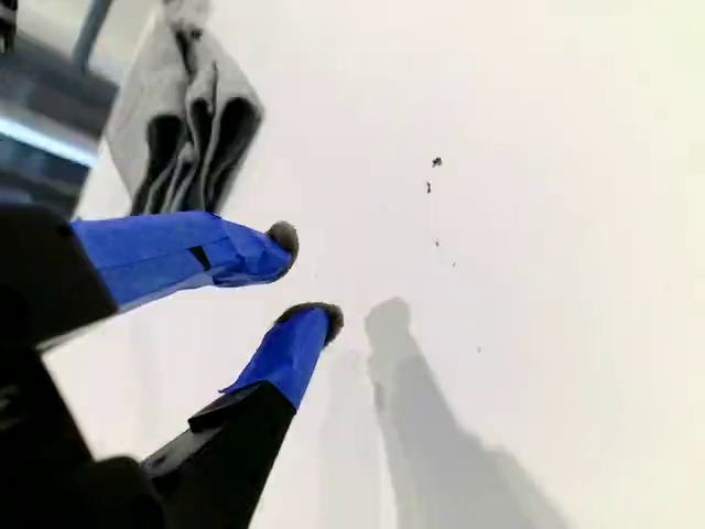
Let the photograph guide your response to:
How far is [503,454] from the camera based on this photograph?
0.370ft

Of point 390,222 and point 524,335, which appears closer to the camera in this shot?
point 524,335

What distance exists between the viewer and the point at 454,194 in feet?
0.475

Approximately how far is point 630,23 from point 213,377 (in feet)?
0.632

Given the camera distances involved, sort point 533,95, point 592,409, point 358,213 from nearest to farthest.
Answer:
point 592,409
point 533,95
point 358,213

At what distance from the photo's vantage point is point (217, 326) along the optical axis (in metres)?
0.227

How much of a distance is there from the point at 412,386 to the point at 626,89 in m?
0.090

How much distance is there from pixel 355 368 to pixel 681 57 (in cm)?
11.7

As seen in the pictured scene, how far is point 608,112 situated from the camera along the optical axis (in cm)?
11.6

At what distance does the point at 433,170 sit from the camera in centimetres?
15.4

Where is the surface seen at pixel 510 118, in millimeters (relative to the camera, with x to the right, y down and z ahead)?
(42, -40, 137)

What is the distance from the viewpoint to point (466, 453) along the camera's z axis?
0.395 ft

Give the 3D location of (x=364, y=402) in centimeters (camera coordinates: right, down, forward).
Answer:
(0.2, 4.2, 15.2)

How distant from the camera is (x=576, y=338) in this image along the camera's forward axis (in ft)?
0.351

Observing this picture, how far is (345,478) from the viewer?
15.0cm

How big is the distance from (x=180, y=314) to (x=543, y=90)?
20.0 centimetres

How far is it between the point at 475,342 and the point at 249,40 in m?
0.247

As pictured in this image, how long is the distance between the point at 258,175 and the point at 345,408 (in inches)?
5.17

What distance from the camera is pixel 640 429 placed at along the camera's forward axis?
93 millimetres

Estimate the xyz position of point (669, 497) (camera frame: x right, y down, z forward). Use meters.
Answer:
(0.054, 0.041, 0.087)

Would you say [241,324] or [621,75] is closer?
[621,75]

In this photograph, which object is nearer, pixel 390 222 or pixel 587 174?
pixel 587 174

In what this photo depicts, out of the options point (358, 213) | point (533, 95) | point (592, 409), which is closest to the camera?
point (592, 409)
